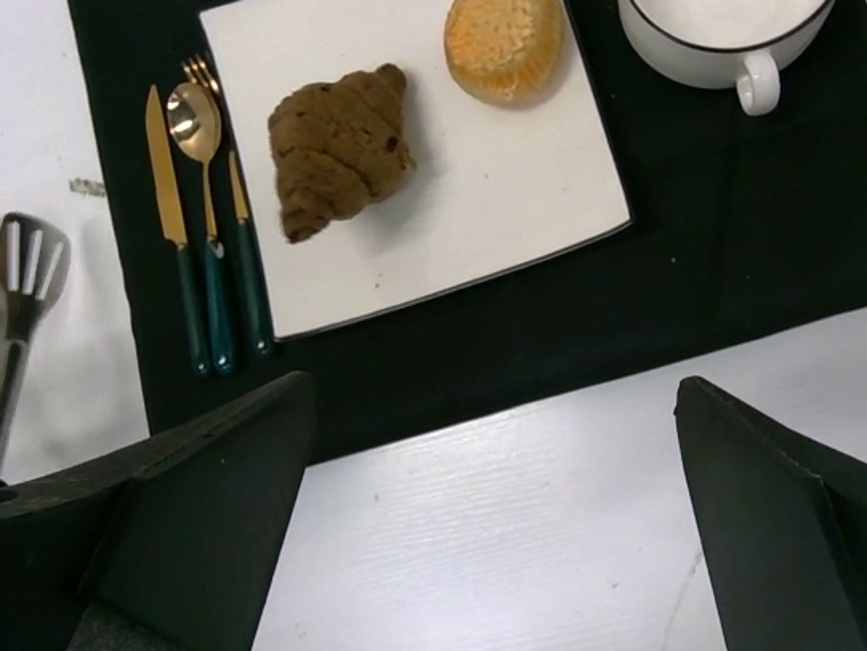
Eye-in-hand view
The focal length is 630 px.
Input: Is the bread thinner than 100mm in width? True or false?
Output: true
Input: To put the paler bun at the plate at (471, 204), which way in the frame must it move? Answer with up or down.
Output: down
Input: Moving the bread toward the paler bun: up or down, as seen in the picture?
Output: up
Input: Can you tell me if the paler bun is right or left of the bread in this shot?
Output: right
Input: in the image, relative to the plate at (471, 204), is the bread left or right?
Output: left
